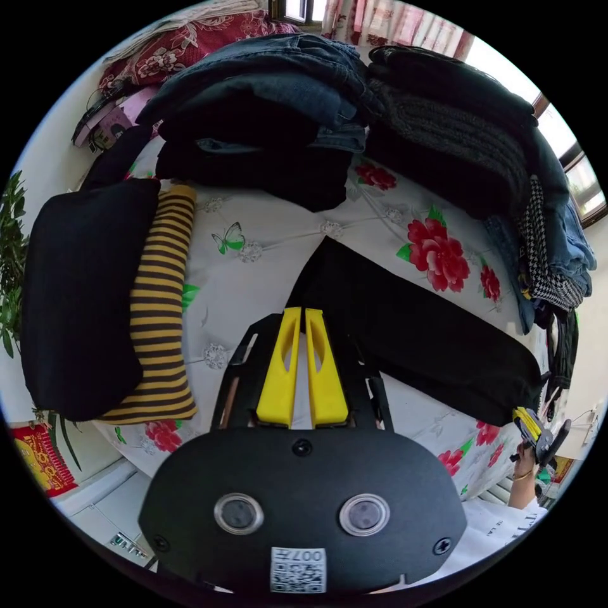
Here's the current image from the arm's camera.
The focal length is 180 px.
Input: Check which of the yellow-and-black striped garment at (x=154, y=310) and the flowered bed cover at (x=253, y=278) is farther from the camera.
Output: the flowered bed cover
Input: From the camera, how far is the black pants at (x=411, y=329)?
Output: approximately 0.20 metres
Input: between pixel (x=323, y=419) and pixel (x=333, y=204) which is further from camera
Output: pixel (x=333, y=204)
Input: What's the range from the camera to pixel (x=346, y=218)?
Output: approximately 0.22 metres
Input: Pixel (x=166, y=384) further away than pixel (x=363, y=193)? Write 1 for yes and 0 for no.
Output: 0
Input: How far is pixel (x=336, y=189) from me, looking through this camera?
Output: approximately 0.20 metres
